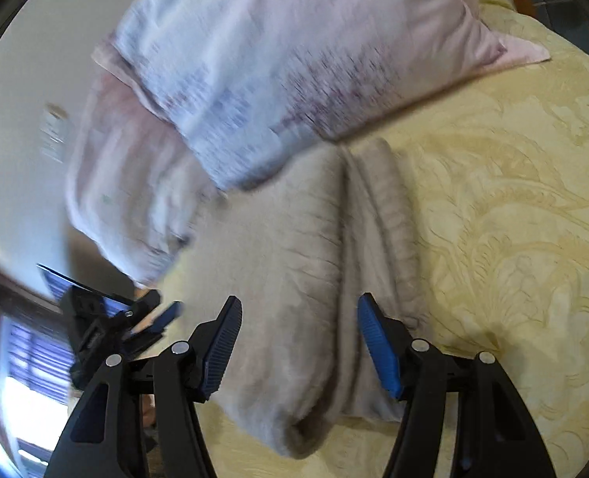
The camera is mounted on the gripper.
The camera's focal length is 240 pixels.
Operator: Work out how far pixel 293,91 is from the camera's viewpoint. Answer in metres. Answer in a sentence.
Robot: The depth of pixel 293,91 is 0.20 metres.
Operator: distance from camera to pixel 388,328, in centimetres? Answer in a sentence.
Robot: From the lens, pixel 388,328 is about 9 centimetres away.
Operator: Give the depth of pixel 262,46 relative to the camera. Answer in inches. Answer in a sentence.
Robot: In this image, the depth of pixel 262,46 is roughly 7 inches.
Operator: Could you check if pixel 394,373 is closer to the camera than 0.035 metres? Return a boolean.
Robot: False
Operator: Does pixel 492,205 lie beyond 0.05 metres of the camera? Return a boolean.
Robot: True
